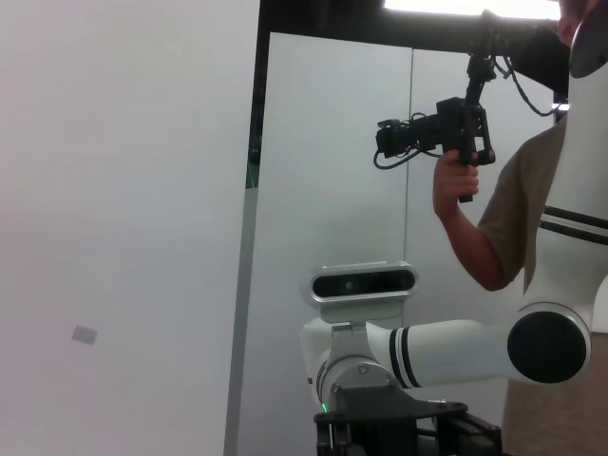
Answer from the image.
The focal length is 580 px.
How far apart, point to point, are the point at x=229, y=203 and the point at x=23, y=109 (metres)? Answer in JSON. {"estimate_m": 0.305}
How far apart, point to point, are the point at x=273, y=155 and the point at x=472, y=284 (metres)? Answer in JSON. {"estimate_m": 0.588}
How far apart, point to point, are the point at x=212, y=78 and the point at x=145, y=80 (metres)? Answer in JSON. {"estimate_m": 0.094}
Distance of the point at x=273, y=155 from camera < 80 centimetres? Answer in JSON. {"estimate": false}
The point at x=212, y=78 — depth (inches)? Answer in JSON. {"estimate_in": 33.6}
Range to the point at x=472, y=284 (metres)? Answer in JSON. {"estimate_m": 1.436}
